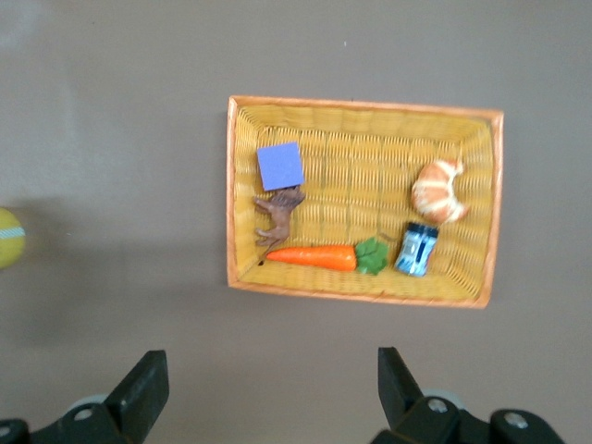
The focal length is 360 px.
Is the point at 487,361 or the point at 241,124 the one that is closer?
the point at 241,124

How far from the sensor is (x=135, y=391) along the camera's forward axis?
0.390ft

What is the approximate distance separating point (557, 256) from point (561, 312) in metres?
0.093

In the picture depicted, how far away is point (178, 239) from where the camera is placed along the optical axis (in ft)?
1.965

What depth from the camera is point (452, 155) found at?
56.0 cm

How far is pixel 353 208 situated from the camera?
1.900 feet

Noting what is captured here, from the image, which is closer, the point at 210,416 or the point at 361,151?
the point at 361,151

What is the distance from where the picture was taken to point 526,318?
58.8 centimetres

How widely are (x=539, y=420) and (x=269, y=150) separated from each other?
0.456 m

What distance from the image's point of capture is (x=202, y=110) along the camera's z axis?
578 millimetres

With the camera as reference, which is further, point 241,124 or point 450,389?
point 450,389

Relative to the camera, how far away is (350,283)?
553mm

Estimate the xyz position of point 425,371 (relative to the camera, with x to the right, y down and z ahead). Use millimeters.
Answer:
(215, 251, 602)

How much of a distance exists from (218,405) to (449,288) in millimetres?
438

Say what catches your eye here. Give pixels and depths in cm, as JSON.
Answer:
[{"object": "tape", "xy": [8, 236], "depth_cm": 57.8}]

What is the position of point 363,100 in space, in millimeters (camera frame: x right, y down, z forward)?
(104, -195, 567)

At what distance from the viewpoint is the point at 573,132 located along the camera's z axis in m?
0.558

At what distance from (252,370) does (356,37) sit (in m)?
0.574
